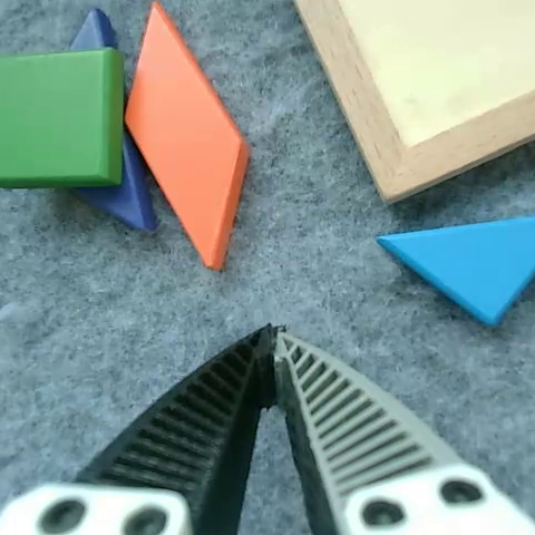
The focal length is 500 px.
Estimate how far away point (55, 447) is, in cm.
14.0
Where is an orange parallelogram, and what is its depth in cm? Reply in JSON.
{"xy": [185, 134], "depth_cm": 12.9}
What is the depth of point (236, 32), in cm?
13.6
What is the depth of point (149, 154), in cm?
13.1
